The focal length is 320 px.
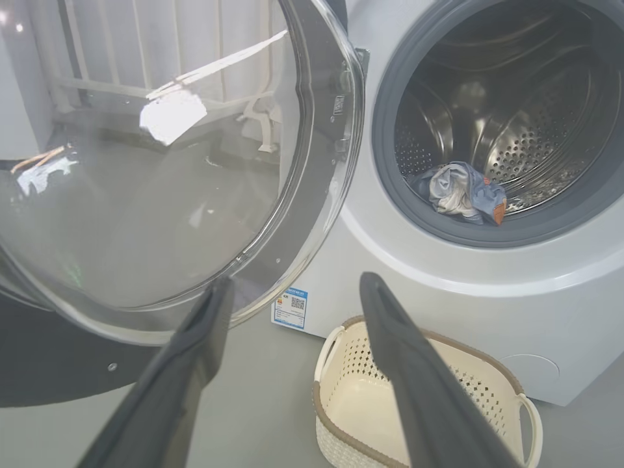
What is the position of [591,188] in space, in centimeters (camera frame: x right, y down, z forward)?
(35.6, -5.8, 39.2)

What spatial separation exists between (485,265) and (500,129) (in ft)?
1.177

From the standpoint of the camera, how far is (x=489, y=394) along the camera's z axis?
0.494m

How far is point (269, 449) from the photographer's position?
47.9cm

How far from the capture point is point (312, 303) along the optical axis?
600 mm

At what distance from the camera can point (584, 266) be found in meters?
0.430

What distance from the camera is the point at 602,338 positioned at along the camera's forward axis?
0.462 m

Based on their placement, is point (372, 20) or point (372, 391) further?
point (372, 391)

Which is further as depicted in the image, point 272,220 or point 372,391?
point 372,391

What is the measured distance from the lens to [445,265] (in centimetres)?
49.5

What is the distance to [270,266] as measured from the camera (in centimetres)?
30.9

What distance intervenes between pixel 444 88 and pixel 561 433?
0.666 m

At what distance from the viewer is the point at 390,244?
50.1 centimetres

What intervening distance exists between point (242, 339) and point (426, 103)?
61.2 centimetres

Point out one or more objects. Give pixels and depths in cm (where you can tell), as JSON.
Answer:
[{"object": "basket", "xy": [357, 363], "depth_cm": 58.1}, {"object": "clothes", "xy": [461, 192], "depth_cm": 48.8}, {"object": "washing machine door", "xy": [104, 163]}]

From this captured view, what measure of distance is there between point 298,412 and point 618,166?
56.7 centimetres

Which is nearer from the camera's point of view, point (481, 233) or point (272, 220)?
point (272, 220)

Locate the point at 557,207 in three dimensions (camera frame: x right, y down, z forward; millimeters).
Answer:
(337, -36, 428)
